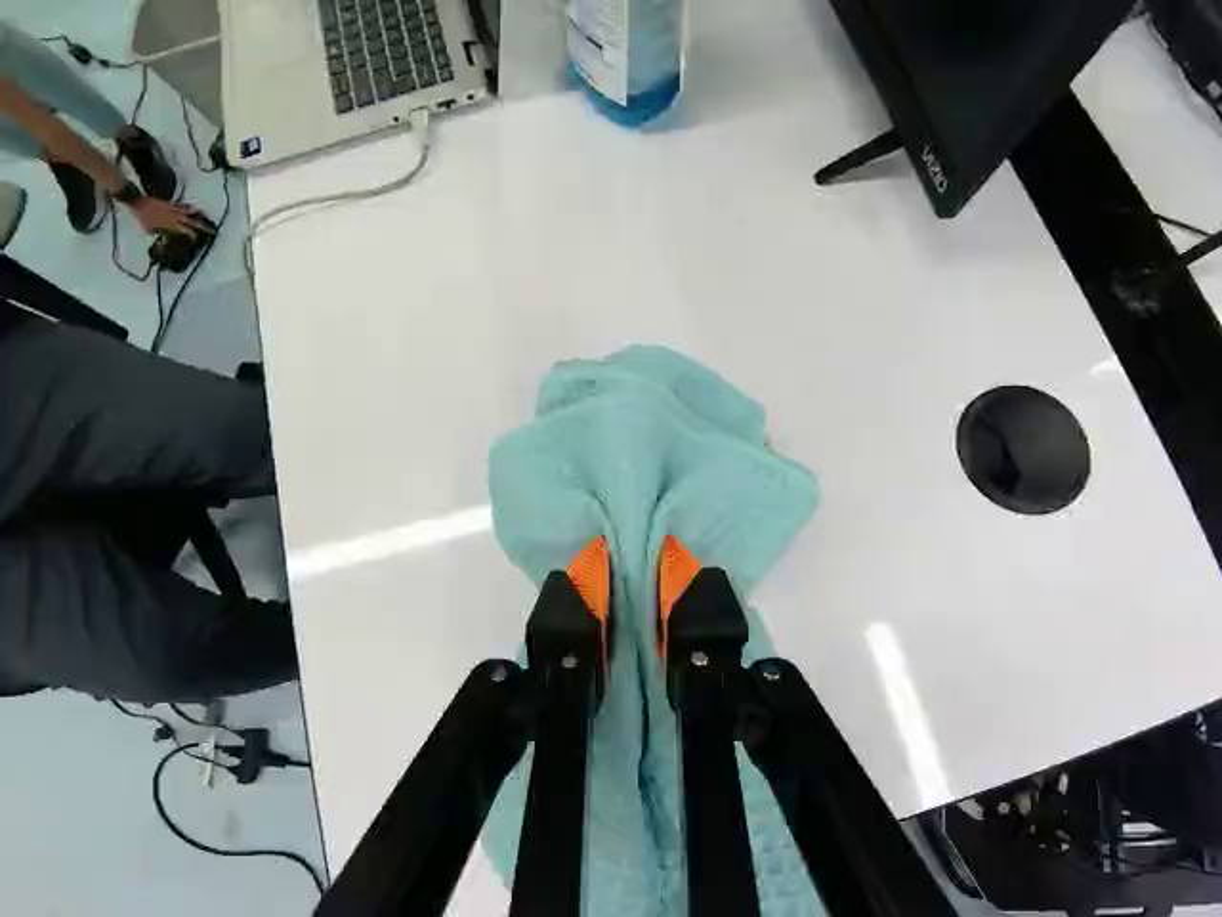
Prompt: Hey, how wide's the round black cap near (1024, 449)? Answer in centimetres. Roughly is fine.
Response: Approximately 9 centimeters

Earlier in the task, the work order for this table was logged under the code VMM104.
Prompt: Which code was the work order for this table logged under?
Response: The work order was logged under the code VMM104.

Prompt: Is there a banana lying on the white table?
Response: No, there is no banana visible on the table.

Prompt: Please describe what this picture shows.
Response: A black gripper with orange fingertips is at a light teal cloth on a white table, with a laptop, a bottle of blue liquid and a black monitor nearby and people at the left.

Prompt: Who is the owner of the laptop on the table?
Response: The photo does not show who owns the laptop.

